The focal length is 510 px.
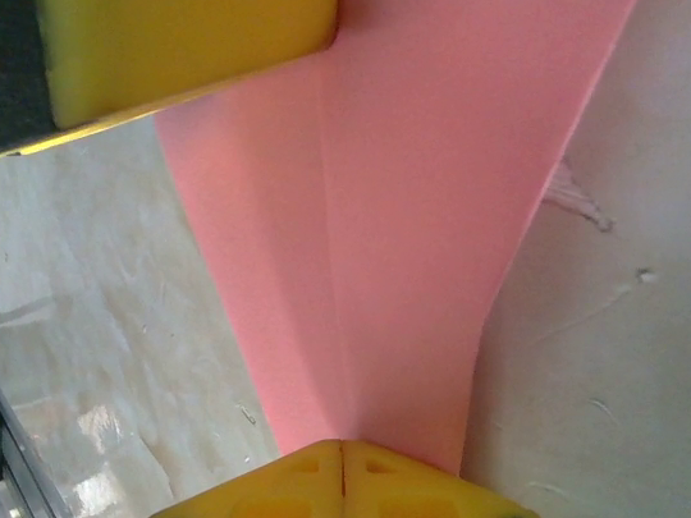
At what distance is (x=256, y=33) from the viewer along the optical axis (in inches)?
2.50

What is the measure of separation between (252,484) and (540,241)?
0.05 m

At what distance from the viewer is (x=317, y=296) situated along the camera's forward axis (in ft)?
0.32

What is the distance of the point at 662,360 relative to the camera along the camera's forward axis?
0.06m

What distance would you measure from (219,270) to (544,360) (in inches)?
3.03

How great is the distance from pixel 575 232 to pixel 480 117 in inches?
0.81

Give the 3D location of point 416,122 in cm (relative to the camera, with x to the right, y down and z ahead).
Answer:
(1.1, -2.1, 7.8)

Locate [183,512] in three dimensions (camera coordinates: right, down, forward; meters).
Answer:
(-0.021, 0.034, 0.065)

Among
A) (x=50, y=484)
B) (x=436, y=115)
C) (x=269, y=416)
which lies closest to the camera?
(x=436, y=115)

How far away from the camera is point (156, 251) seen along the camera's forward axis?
0.454ft

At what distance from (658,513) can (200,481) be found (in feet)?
0.37

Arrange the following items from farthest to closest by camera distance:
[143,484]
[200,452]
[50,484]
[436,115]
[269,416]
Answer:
1. [50,484]
2. [143,484]
3. [200,452]
4. [269,416]
5. [436,115]

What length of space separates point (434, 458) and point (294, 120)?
65 millimetres

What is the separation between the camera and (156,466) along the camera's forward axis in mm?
153

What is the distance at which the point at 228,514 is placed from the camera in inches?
2.56

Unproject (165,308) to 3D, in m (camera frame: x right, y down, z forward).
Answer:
(-0.050, 0.014, 0.138)

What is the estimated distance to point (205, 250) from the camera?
122 mm

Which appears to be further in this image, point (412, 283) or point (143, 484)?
point (143, 484)

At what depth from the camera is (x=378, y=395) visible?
88 mm

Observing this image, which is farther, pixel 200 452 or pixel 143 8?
pixel 200 452

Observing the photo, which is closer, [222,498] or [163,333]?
[222,498]

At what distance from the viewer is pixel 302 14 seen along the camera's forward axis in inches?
2.73
